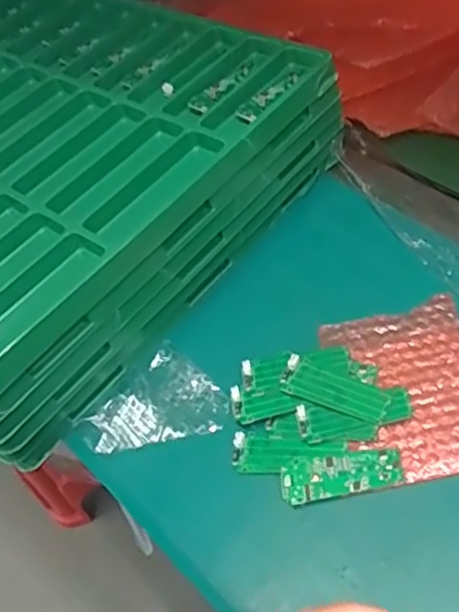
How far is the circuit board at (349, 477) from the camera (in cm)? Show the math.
Endpoints: (280, 486), (400, 461)
Real size ≈ 7.6 cm
Size in pixels = √((400 − 280)² + (486 − 461)²) = 123 px
Focal length ≈ 650 px
Depth = focal length × real size / size in pixels = 650 × 7.6 / 123 = 40.2 cm
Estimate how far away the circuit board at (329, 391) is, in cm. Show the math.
Endpoints: (286, 377), (386, 413)
Real size ≈ 7.1 cm
Size in pixels = √((386 − 286)² + (413 − 377)²) = 106 px
Depth = focal length × real size / size in pixels = 650 × 7.1 / 106 = 43.5 cm
